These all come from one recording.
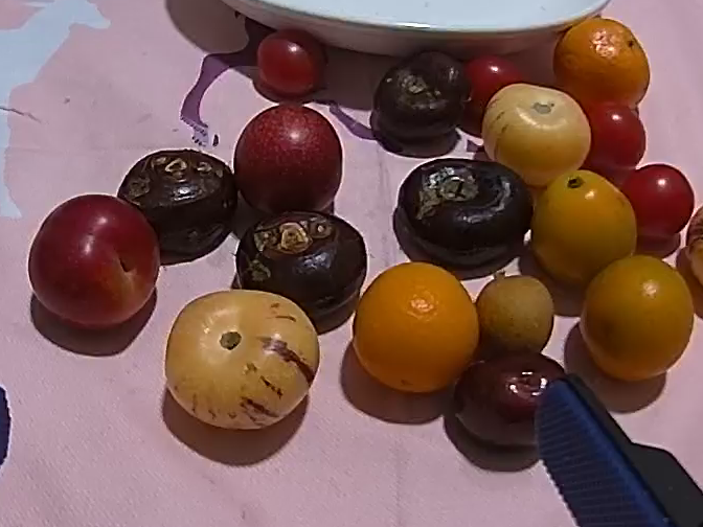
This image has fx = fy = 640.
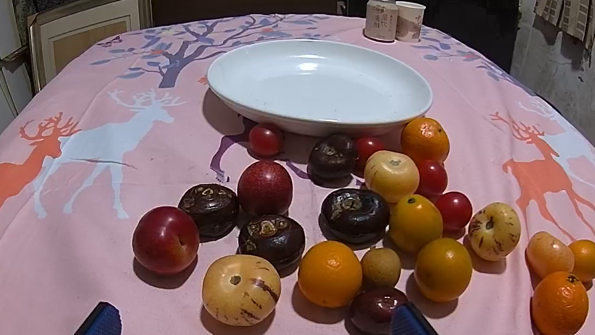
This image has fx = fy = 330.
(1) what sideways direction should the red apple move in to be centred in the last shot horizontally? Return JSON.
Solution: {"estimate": "right"}
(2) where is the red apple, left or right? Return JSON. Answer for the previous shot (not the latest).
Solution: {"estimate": "left"}
